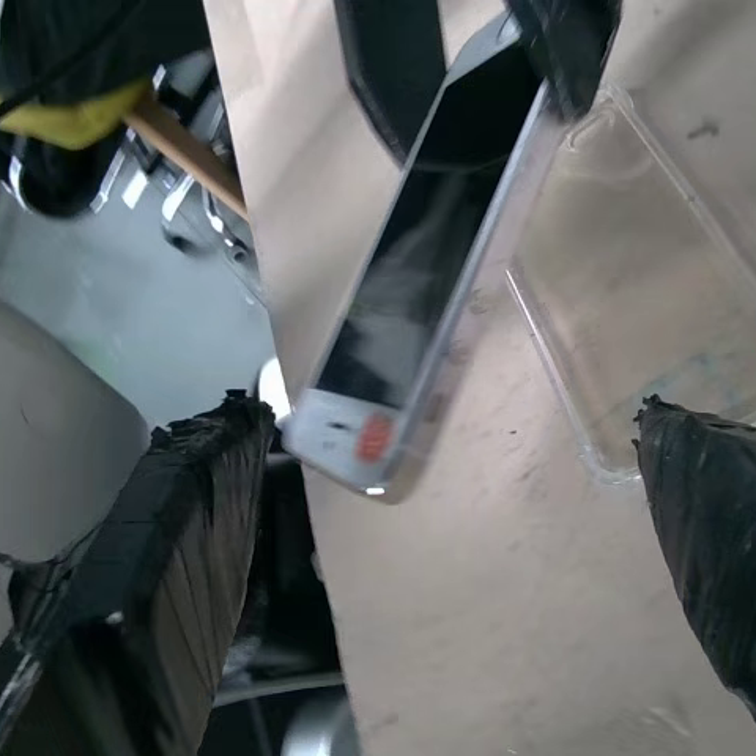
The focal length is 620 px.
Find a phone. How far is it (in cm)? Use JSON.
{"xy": [369, 402], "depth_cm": 12.7}
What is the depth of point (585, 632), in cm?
16.0
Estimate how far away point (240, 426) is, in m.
0.092
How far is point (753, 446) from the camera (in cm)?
7.6
